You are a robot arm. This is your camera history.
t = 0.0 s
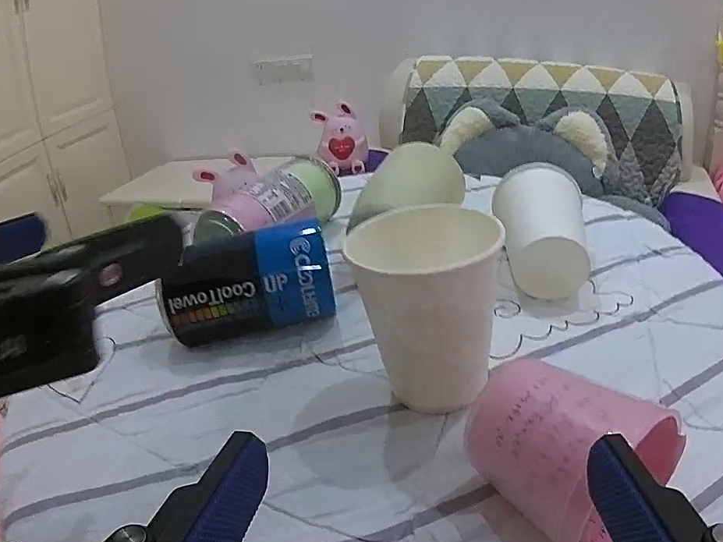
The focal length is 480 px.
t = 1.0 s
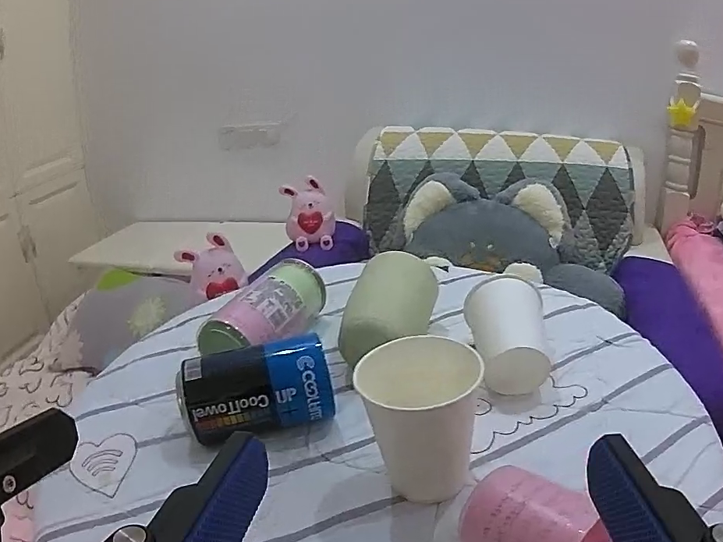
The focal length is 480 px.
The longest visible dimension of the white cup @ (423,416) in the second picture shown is 4 in.
